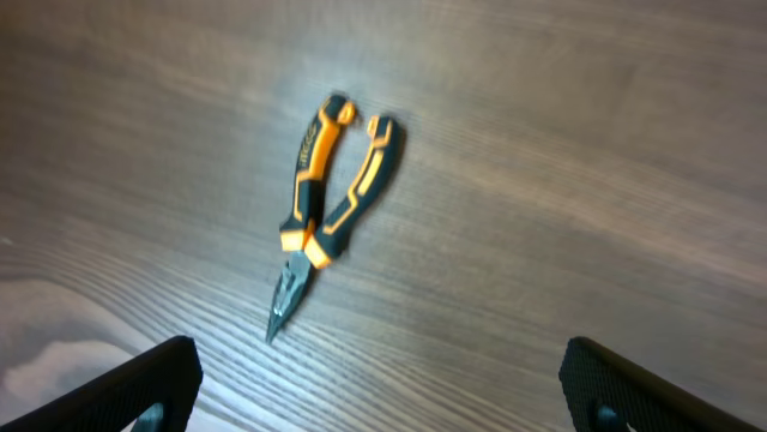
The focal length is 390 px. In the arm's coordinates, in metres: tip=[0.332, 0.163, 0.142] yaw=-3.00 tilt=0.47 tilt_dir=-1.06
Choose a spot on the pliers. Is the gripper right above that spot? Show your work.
Pliers: pixel (315, 246)
Where the gripper would land: (425, 264)
Offset right in the image ≈ -0.067 m
Offset up in the image ≈ 0.013 m
Image right, in the arm's axes = (cos(yaw), sin(yaw)) = (cos(-3.00), sin(-3.00)) = (-0.990, -0.141)
Image up, in the arm's axes = (-sin(yaw), cos(yaw)) = (0.141, -0.990)
Move = offset right × image right + offset up × image up = -0.067 × (-0.990, -0.141) + 0.013 × (0.141, -0.990) = (0.068, -0.003) m
New position = tip + move = (0.332, 0.163) + (0.068, -0.003) = (0.400, 0.160) m
Distance to move = √(0.068² + (-0.003)²) = 0.068 m
Lined up (within 0.02 m)? 0.068 ≥ 0.02, so no
